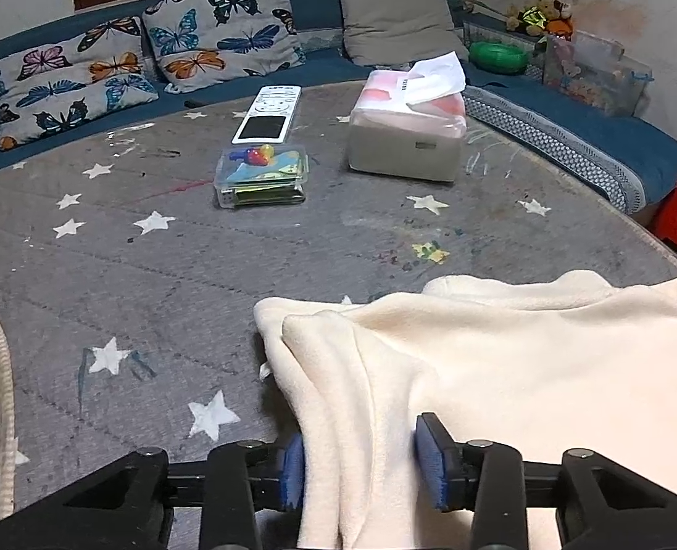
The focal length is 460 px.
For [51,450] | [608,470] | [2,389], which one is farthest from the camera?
[2,389]

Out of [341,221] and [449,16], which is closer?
[341,221]

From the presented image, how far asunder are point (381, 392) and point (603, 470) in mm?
95

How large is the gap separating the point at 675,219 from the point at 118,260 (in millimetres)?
1705

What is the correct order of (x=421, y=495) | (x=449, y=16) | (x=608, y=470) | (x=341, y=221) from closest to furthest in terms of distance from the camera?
(x=608, y=470), (x=421, y=495), (x=341, y=221), (x=449, y=16)

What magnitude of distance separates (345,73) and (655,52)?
1347 millimetres

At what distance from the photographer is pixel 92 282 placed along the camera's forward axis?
0.253m

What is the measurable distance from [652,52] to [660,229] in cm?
82.1

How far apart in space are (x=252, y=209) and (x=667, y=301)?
27.0 cm

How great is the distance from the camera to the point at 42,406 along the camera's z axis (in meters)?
0.184

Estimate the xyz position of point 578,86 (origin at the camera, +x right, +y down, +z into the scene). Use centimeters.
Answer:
(97.6, -80.9, 160.1)

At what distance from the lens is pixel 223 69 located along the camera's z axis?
5.331ft

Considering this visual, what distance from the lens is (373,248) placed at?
0.282 meters

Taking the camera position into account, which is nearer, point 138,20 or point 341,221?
point 341,221

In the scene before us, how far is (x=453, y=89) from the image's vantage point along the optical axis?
1.093 ft

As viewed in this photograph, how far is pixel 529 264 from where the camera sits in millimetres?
278

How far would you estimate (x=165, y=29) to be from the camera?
150.9cm

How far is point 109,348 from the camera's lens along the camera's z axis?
214mm

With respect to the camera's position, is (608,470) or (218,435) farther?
(218,435)

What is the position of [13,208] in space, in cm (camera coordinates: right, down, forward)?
(-28.4, -6.4, 32.4)

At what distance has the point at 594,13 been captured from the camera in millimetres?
1629

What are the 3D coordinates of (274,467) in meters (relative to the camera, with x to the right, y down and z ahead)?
(-0.015, 0.043, 0.097)

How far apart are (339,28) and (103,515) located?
7.250 ft
